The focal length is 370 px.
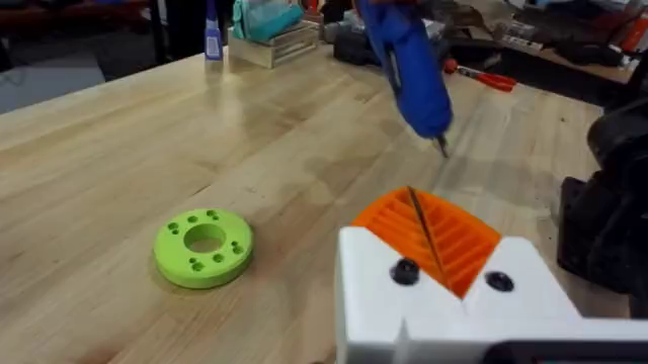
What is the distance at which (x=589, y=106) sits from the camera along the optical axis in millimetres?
819

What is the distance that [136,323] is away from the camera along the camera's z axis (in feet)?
0.97

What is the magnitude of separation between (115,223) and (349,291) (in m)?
0.35

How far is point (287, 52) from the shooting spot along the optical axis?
2.583ft

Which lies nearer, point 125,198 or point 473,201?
point 125,198

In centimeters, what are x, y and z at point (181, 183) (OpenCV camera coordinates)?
(-16.5, -0.3, 43.8)

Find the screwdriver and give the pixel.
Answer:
(410, 61)

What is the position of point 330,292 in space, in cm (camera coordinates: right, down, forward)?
(0.9, 10.0, 34.4)

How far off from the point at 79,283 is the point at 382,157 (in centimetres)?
39.5

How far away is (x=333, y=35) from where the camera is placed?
89.3 centimetres

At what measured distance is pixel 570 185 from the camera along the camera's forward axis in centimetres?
52.4

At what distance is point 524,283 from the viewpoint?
109 mm

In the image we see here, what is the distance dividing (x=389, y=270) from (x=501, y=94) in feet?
2.71

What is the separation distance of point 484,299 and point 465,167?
1.580ft

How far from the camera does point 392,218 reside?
0.469ft

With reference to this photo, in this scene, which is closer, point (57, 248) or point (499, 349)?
point (499, 349)

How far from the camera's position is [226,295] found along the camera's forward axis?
326 millimetres

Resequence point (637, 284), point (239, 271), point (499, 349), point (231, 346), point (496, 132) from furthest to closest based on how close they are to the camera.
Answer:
1. point (496, 132)
2. point (637, 284)
3. point (239, 271)
4. point (231, 346)
5. point (499, 349)
